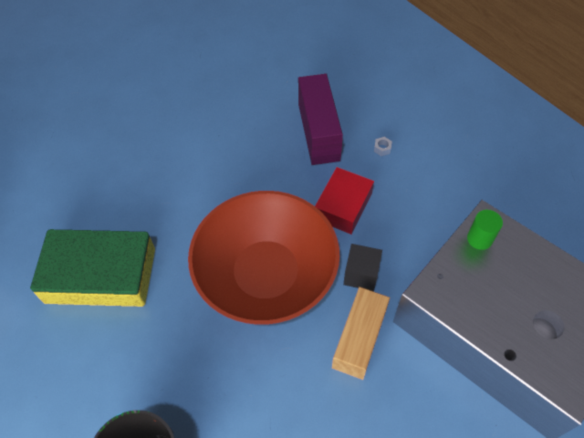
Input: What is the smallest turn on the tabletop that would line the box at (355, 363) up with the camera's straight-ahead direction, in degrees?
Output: roughly 23°
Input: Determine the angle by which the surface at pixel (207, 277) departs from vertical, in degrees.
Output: roughly 46°
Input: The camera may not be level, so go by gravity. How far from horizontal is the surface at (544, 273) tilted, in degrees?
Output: roughly 0°
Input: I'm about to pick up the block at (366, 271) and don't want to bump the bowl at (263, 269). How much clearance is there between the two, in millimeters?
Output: roughly 8 millimeters
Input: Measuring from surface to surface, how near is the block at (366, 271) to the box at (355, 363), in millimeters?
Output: roughly 11 millimeters
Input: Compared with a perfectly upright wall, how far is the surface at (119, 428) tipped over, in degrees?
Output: roughly 1°
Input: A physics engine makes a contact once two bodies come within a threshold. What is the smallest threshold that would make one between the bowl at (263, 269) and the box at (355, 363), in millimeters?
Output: roughly 21 millimeters
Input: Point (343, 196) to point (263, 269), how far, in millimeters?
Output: roughly 98 millimeters
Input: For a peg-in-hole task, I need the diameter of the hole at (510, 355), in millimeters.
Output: roughly 9 millimeters
